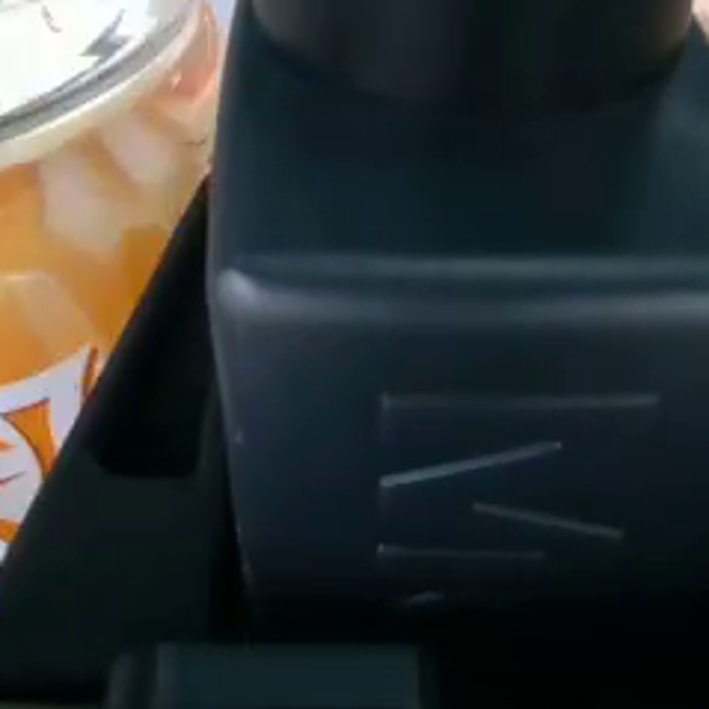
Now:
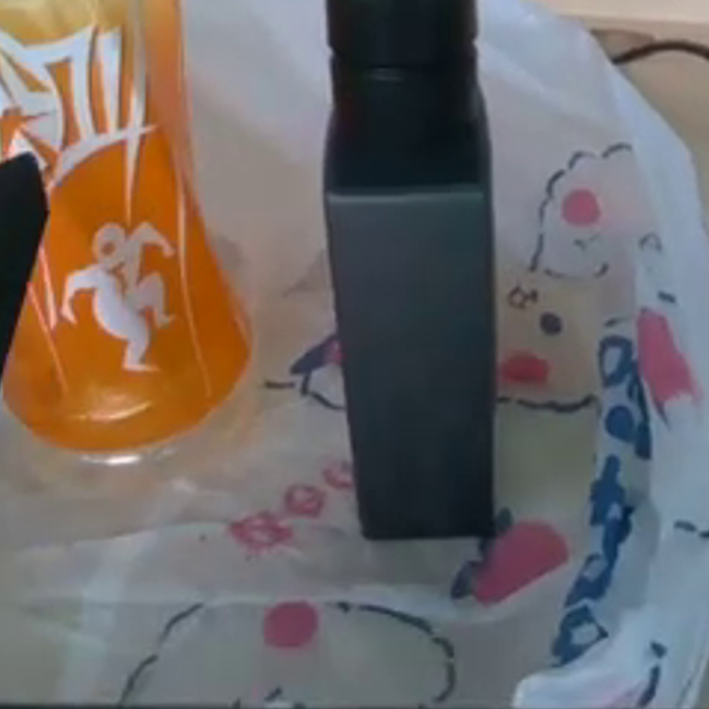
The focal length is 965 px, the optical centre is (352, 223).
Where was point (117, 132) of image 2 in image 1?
hidden
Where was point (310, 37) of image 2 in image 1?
hidden
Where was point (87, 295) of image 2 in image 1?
hidden
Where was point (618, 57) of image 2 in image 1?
out of view
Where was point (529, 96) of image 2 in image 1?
out of view
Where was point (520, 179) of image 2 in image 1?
out of view
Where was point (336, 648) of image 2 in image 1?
out of view
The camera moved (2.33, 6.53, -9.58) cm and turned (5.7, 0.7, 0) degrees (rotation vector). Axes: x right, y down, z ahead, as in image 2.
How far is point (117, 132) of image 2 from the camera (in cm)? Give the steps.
Same point in image 1: hidden, so can't triangulate
Depth ≈ 21.8 cm
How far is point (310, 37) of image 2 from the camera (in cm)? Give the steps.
Same point in image 1: hidden, so can't triangulate
Depth ≈ 29.0 cm
